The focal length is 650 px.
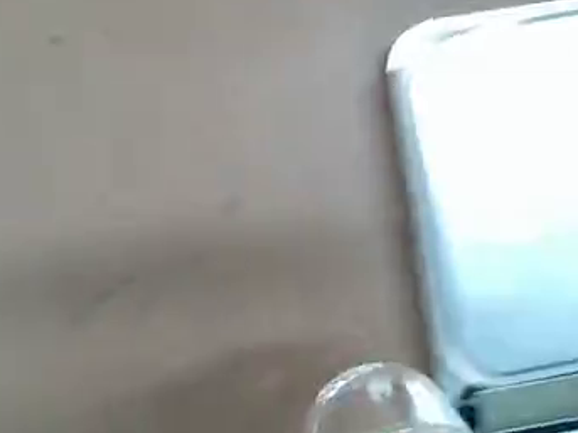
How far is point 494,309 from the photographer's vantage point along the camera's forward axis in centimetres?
26.3

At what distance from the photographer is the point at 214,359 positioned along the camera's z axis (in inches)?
11.64

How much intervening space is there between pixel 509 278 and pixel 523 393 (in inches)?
2.13

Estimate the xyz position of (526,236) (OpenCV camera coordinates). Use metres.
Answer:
(0.097, 0.008, 0.259)

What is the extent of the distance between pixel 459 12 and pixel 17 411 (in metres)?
0.26

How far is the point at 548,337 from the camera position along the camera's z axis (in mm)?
264

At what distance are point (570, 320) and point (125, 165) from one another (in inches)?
7.93

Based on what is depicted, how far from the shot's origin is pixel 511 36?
0.827ft

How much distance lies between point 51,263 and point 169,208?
57 millimetres

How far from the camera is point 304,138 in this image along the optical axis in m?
0.29

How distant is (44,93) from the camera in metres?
0.29

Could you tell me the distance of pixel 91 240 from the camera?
0.29m

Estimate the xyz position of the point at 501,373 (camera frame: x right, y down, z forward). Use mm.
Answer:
(90, 67, 267)

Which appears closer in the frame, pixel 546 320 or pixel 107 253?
pixel 546 320

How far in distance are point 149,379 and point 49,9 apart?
0.541 feet

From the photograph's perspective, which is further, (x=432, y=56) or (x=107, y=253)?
(x=107, y=253)

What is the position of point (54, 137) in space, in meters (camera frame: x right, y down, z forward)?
(-0.099, -0.033, 0.292)

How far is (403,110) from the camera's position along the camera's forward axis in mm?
259

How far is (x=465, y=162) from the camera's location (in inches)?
10.15

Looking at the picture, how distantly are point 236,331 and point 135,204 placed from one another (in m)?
0.07

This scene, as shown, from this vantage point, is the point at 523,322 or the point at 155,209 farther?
the point at 155,209
